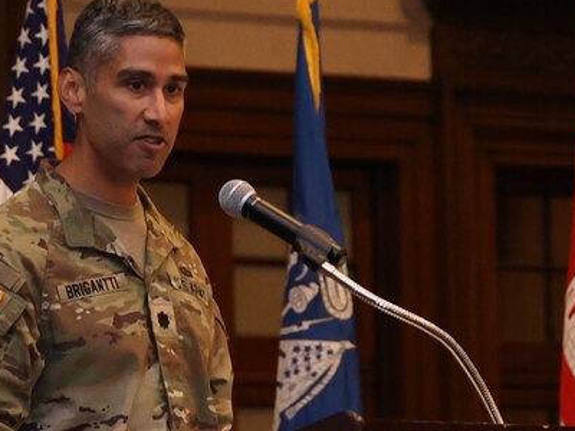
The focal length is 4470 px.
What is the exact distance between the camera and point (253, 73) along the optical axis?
12.9 m

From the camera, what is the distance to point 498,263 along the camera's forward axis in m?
13.8

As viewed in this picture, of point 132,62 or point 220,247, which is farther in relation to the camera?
point 220,247

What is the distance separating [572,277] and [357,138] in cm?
181

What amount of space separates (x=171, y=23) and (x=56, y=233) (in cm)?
31

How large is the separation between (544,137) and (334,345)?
276 cm

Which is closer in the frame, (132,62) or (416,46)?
(132,62)

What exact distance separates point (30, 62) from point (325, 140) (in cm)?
152

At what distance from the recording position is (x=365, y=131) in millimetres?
13224

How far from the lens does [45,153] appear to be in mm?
10590

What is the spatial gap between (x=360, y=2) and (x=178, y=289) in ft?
25.2

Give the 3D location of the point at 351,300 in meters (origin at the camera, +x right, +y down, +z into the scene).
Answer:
(0.17, 0.22, 11.55)

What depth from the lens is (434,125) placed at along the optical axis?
13.4 meters

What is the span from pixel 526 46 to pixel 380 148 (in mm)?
680

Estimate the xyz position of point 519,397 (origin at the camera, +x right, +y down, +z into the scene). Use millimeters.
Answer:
(711, 557, 13705)

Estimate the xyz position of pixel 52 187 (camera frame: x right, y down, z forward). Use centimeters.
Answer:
(-29, -4, 560)

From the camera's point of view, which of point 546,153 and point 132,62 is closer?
point 132,62

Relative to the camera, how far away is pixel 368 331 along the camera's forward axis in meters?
13.3

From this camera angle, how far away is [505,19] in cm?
1357

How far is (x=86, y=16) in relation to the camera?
18.3 ft

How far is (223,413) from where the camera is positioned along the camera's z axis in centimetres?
572
